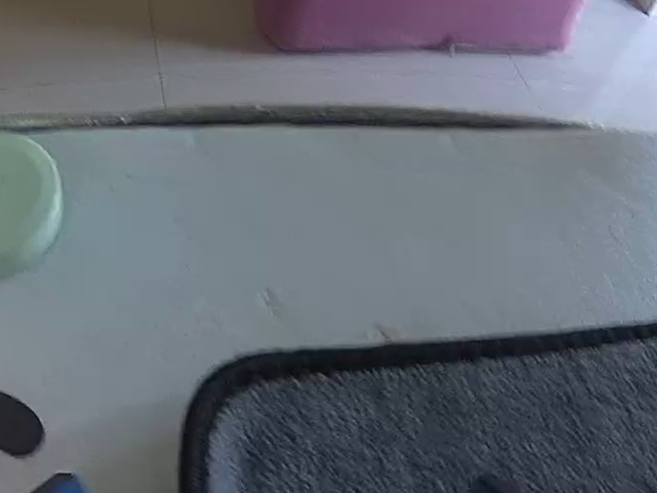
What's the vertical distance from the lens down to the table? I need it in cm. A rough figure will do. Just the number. 19
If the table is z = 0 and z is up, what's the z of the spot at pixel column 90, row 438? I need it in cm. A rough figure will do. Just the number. 0
